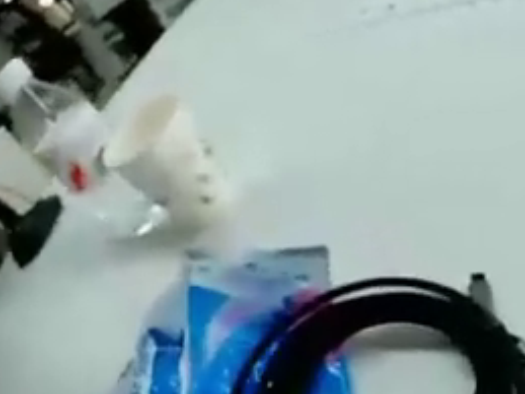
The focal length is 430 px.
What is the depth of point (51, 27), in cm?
350.8
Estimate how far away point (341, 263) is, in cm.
21.8
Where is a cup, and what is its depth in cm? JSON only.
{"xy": [159, 155], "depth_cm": 26.1}
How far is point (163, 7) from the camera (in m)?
2.44
